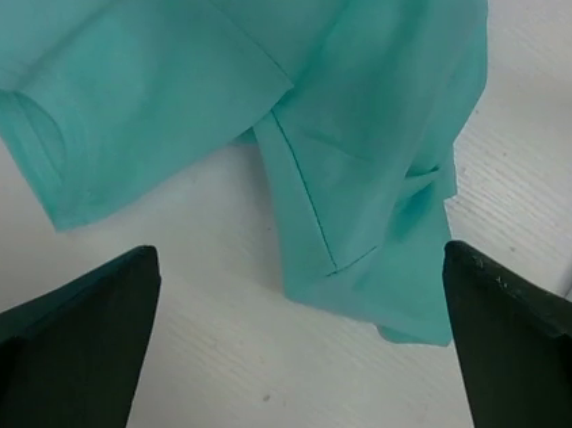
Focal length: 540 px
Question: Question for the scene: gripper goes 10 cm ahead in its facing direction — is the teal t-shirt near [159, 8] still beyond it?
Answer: Yes.

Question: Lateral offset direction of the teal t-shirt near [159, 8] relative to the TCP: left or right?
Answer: Left.

